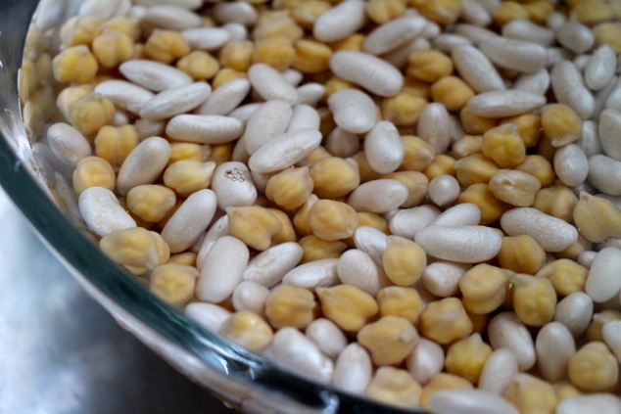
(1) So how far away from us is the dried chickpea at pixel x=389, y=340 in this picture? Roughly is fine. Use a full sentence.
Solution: Seen from the camera, the dried chickpea at pixel x=389, y=340 lies at a depth of 19 cm.
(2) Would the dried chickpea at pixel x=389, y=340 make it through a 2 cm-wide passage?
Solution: yes
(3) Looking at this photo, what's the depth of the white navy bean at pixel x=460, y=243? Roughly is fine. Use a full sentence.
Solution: The white navy bean at pixel x=460, y=243 has a depth from the camera of 21 cm.
